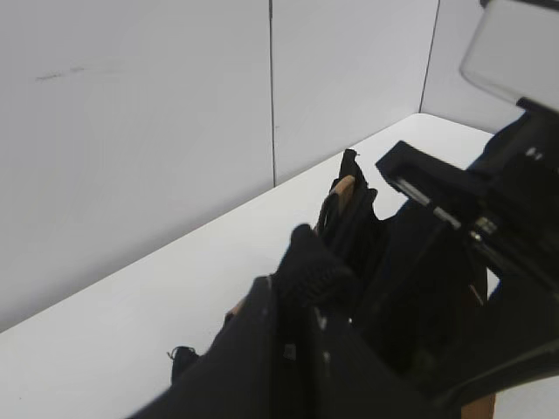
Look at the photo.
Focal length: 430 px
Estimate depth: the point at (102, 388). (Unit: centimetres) 33.5cm
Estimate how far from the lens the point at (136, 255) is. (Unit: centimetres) 47.4cm
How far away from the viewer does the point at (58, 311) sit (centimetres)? 40.0cm
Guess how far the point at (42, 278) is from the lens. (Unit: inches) 16.0in
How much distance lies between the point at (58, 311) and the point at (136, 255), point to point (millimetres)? 97mm
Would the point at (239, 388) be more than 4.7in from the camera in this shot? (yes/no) no
